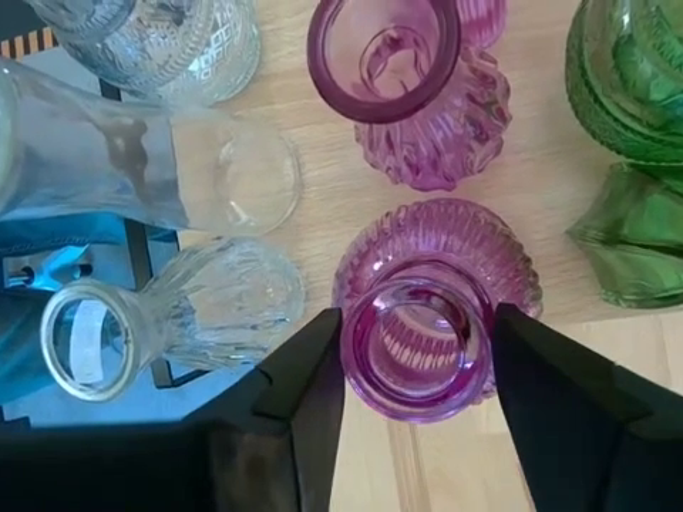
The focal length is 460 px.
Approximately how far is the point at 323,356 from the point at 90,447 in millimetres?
46

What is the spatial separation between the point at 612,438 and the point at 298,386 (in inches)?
1.75

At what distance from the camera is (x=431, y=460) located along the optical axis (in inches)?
15.15

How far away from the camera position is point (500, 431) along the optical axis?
1.192 feet

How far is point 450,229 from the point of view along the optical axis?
112mm

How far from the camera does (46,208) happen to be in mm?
133

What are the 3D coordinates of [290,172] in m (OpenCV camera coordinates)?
(-0.025, -0.042, 0.237)

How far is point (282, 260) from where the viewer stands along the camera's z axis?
0.753 feet

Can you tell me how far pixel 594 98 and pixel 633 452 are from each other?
4.98 inches

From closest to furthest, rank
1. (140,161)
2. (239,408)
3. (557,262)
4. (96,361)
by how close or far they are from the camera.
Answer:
(239,408) → (96,361) → (140,161) → (557,262)

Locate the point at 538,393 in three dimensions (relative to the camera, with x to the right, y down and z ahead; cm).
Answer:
(3.5, 2.5, 8.1)

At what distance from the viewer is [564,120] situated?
7.65 inches

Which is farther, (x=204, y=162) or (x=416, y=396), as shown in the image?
(x=204, y=162)

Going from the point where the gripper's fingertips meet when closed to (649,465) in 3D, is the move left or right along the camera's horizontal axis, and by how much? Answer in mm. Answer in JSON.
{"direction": "right", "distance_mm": 19}

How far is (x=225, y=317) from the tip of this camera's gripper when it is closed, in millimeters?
103

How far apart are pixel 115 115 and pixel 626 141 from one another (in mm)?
165

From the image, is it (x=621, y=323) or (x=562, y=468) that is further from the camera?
(x=621, y=323)

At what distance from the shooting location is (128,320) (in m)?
0.144

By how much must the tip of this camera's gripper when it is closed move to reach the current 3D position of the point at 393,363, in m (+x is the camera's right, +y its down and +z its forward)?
(-0.007, 0.006, -0.008)

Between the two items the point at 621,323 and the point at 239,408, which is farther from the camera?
the point at 621,323

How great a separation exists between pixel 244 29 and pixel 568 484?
218 millimetres

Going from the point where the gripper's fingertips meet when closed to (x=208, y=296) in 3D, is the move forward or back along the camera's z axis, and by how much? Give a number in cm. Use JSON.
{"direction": "forward", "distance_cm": 7.4}

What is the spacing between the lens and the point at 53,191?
129 millimetres

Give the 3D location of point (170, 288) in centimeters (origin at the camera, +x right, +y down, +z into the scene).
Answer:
(-6.1, 1.1, 17.0)

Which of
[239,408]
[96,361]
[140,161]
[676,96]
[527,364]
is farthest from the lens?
[140,161]

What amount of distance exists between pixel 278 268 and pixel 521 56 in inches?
5.77

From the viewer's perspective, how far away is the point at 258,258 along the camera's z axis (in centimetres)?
21.2
